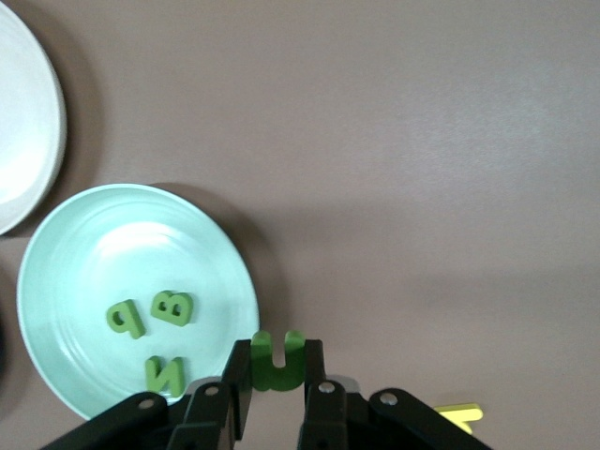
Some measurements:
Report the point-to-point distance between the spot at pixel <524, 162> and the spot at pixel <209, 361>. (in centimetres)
~27.2 cm
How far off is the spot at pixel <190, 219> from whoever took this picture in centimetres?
~26.8 cm
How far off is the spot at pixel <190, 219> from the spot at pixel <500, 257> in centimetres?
~22.2 cm
